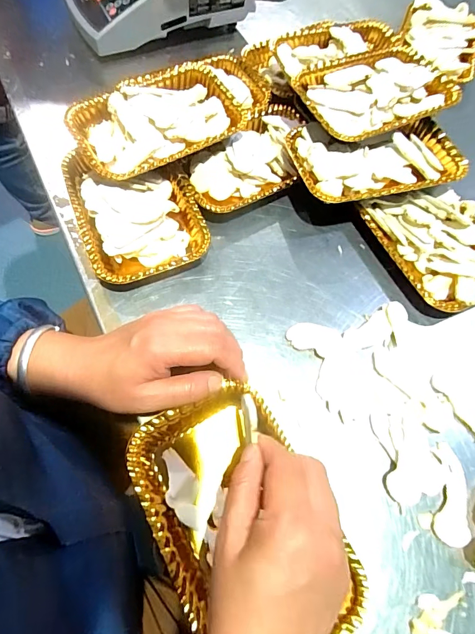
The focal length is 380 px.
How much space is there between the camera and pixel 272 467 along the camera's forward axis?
0.252m

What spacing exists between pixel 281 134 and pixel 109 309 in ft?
0.988

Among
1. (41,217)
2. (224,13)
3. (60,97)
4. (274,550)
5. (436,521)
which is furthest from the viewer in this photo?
(41,217)

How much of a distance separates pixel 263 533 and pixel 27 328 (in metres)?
0.250

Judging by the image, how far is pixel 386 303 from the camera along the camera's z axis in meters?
0.399

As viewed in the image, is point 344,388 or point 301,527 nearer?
point 301,527

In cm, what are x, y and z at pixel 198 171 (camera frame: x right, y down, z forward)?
(-4.6, -17.1, 43.1)

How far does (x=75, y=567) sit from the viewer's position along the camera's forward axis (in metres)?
0.208

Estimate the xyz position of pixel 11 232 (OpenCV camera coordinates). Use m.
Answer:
(-0.762, -0.284, 1.224)

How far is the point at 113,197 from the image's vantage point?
0.378 m

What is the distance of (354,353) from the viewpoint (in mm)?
370

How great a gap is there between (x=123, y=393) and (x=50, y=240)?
1.115 metres

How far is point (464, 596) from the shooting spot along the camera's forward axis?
30.4cm

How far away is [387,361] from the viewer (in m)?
0.372

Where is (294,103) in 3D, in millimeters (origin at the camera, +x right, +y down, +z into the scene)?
(75, -282, 488)

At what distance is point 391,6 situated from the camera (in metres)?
0.861

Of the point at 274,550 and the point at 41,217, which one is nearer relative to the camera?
the point at 274,550

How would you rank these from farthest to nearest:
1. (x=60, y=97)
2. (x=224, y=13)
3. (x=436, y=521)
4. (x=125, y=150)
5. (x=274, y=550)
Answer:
1. (x=224, y=13)
2. (x=60, y=97)
3. (x=125, y=150)
4. (x=436, y=521)
5. (x=274, y=550)

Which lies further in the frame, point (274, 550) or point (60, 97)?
point (60, 97)

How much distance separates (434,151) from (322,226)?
0.569ft

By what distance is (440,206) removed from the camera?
1.439ft

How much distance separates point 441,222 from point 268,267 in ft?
0.689

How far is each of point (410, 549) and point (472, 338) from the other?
0.215 m
